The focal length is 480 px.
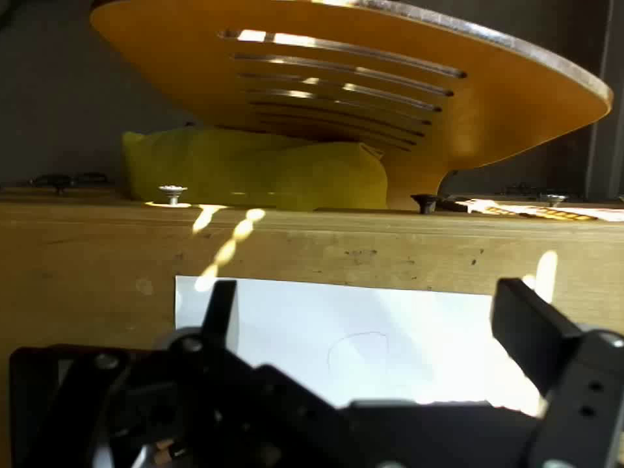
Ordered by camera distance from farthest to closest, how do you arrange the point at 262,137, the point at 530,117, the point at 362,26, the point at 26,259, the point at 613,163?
1. the point at 613,163
2. the point at 262,137
3. the point at 530,117
4. the point at 26,259
5. the point at 362,26

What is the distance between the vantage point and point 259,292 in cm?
42.1

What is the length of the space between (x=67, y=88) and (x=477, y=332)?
114.6cm

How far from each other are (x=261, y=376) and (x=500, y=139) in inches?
20.42

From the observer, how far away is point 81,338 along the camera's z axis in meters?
0.429

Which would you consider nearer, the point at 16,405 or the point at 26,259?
the point at 16,405

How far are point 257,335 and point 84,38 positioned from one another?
3.443 feet

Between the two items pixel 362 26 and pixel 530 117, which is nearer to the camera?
pixel 362 26

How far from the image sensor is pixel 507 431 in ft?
0.298

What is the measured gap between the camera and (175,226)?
414 mm

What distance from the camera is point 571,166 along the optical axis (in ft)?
3.715

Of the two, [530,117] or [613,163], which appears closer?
[530,117]

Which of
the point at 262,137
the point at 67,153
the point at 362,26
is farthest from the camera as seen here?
the point at 67,153

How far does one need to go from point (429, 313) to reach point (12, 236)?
380 mm

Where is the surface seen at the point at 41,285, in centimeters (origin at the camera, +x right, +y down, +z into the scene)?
(-24.9, 4.7, 42.3)

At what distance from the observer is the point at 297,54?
41.5 centimetres

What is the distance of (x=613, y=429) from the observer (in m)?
0.084

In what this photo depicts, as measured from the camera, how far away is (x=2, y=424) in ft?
1.448

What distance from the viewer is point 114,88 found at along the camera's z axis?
115.8 cm

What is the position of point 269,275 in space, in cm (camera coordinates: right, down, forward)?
(-3.8, 3.7, 41.9)

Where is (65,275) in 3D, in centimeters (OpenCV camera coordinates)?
(-22.6, 3.8, 42.2)

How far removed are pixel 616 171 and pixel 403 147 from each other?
679 millimetres

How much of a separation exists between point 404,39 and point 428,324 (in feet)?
0.773
